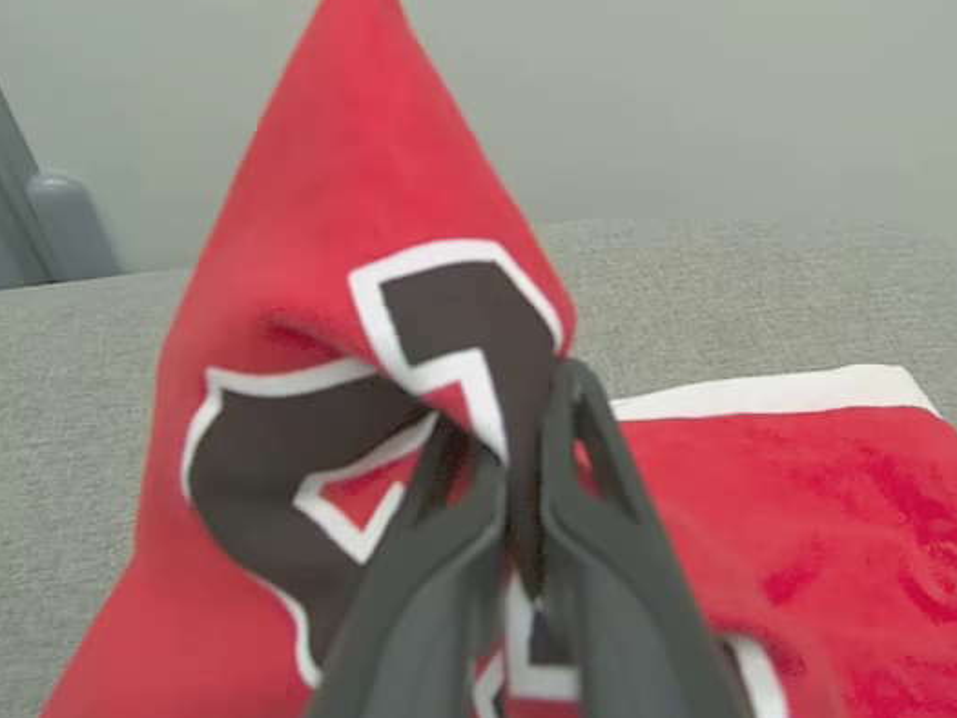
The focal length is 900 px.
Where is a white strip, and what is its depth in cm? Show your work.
Position in the image: (850, 387)
Edges: (636, 395), (919, 388)
Size in the image = sqrt((919 - 636)**2 + (395 - 388)**2) = 283 px
True size ~ 9.7 cm
Distance from the camera = focal length * true size / size in the image = 900 * 9.7 / 283 = 30.8 cm
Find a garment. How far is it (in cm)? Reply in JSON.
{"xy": [372, 317], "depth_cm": 9.1}
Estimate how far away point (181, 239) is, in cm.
69.9
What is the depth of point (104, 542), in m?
0.286
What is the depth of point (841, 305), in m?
0.373
